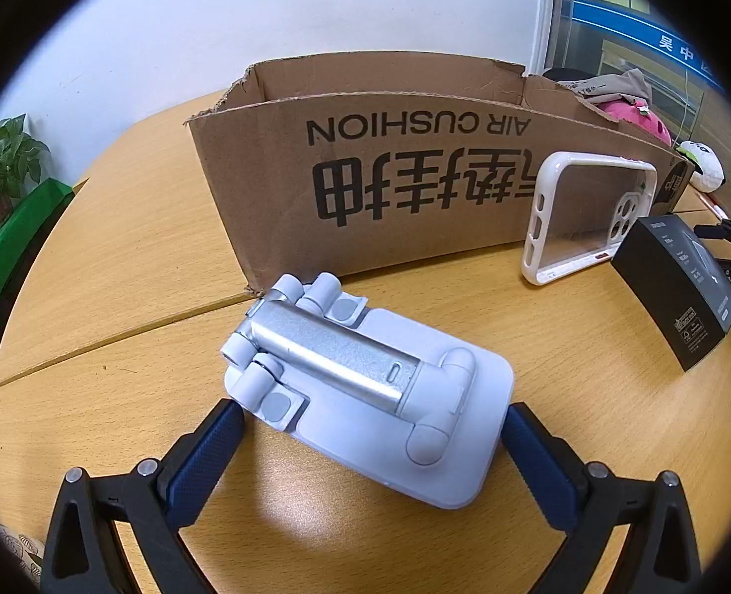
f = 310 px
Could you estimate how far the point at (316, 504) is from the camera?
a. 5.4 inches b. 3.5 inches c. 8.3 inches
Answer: b. 3.5 inches
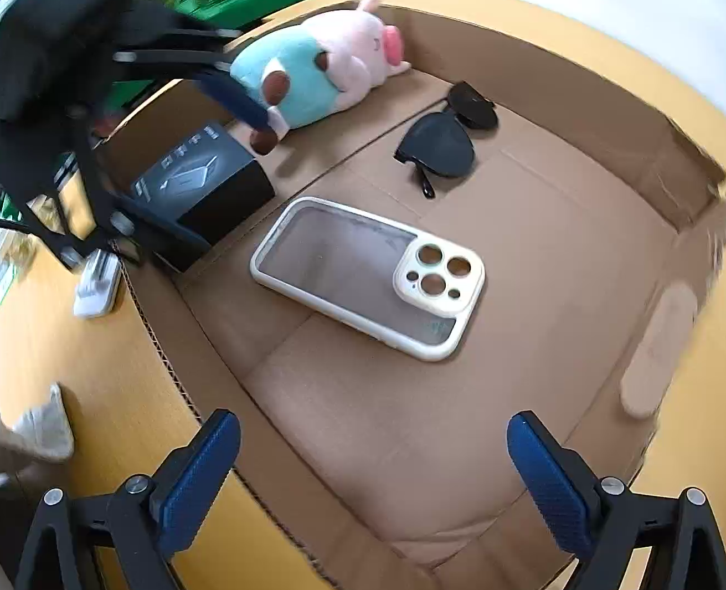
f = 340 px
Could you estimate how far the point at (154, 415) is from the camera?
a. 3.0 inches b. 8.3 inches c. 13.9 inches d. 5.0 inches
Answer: b. 8.3 inches
